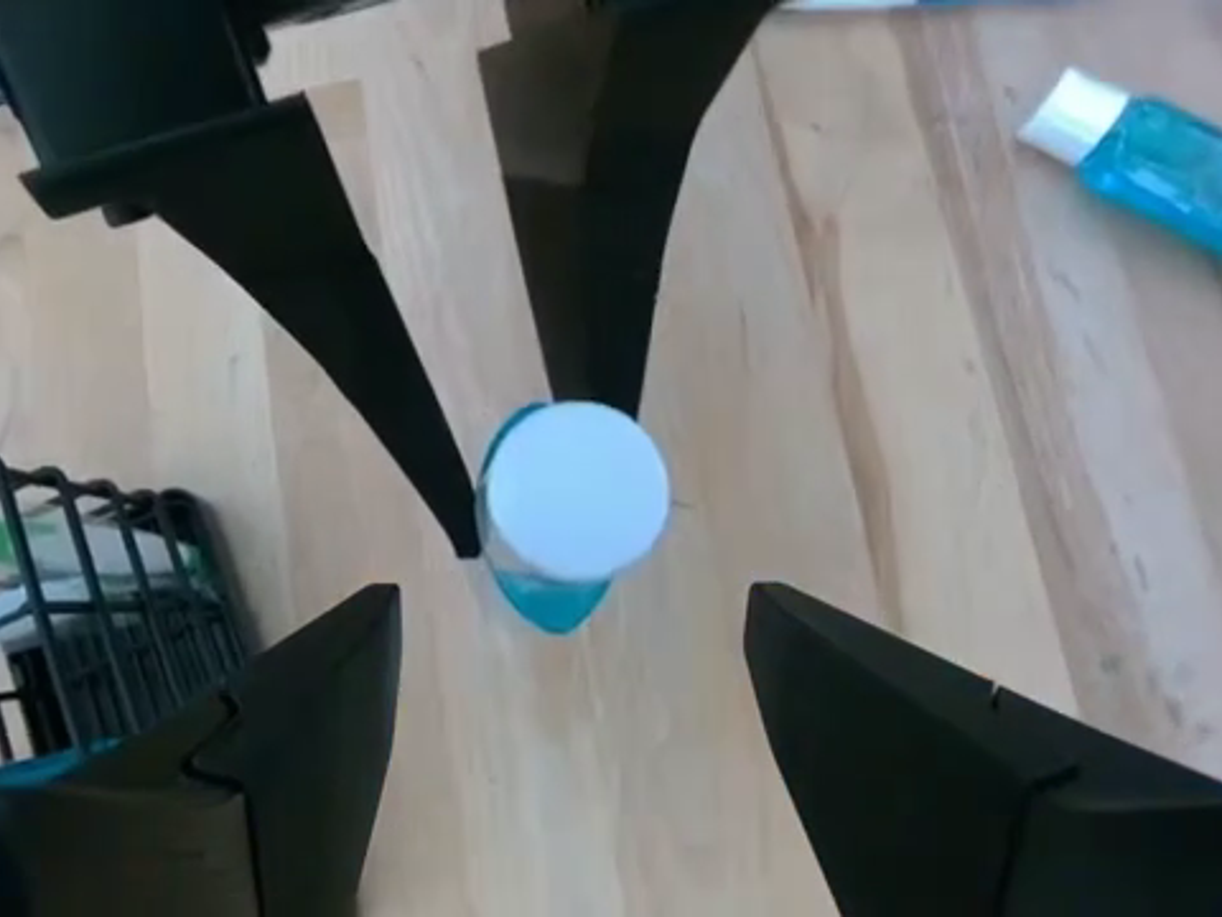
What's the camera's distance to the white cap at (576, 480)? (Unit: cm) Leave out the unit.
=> 9.9
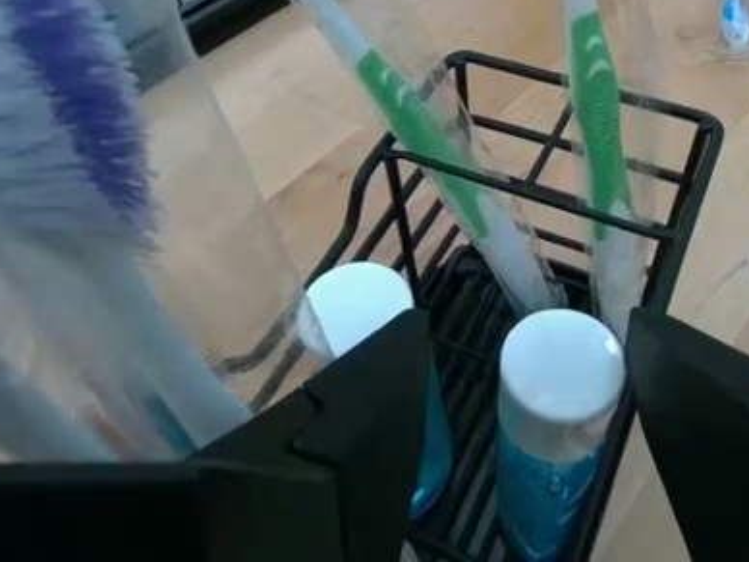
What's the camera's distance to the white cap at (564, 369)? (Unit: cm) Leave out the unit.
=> 10.9
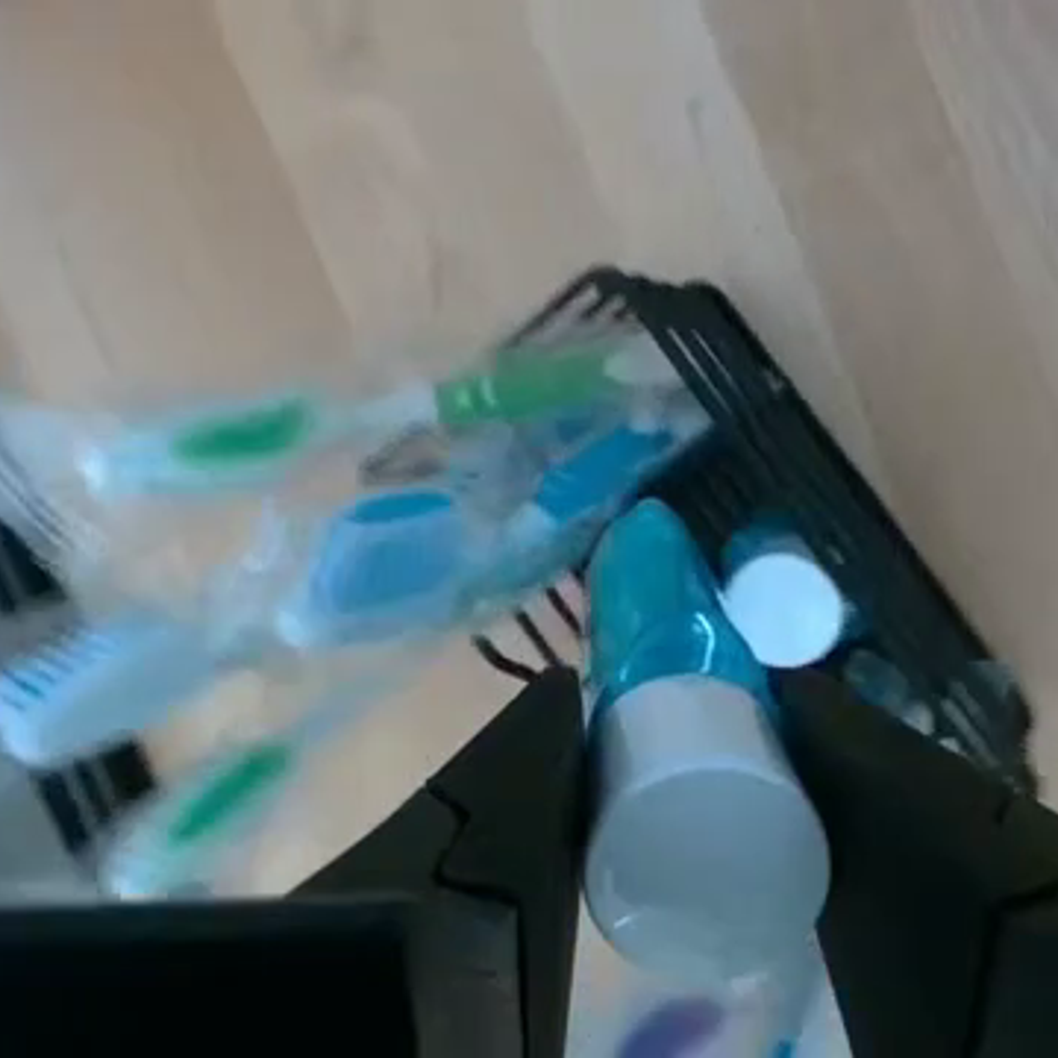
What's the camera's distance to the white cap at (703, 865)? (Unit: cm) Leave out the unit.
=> 8.1
